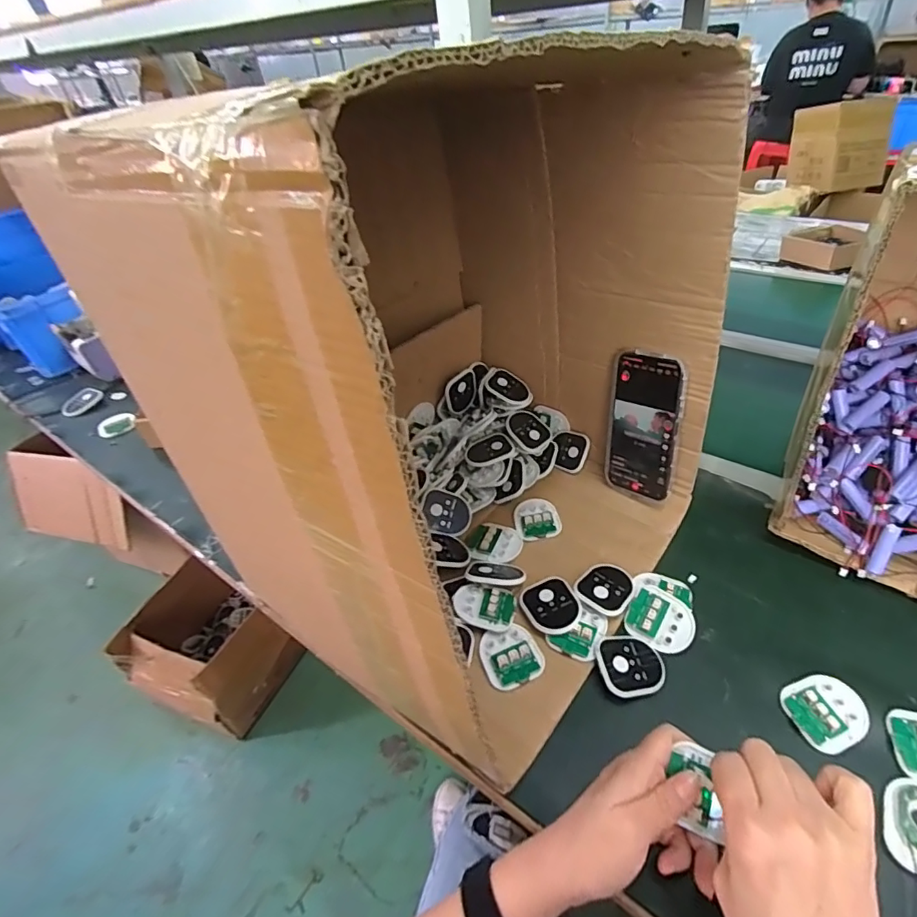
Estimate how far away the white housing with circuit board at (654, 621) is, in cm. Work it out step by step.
Opposite edges: (629, 603), (692, 642)
Real size across the line of sight ≈ 6.9 cm
Apparent size = √((692 - 629)² + (642 - 603)²) = 74 px
Focal length ≈ 500 px
Depth = focal length · real size / apparent size = 500 · 6.9 / 74 = 46.6 cm
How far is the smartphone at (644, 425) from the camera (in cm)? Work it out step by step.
Opposite edges: (654, 354), (632, 495)
Real size across the line of sight ≈ 15.9 cm
Apparent size = √((654 - 632)² + (495 - 354)²) = 143 px
Depth = focal length · real size / apparent size = 500 · 15.9 / 143 = 55.6 cm
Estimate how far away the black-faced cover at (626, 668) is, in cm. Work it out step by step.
Opposite edges: (597, 667), (665, 667)
Real size across the line of sight ≈ 5.9 cm
Apparent size = 665 - 597 = 68 px
Depth = focal length · real size / apparent size = 500 · 5.9 / 68 = 43.4 cm
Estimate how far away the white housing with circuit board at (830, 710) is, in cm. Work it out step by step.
Opposite edges: (802, 678), (855, 746)
Real size across the line of sight ≈ 6.8 cm
Apparent size = √((855 - 802)² + (746 - 678)²) = 86 px
Depth = focal length · real size / apparent size = 500 · 6.8 / 86 = 39.5 cm
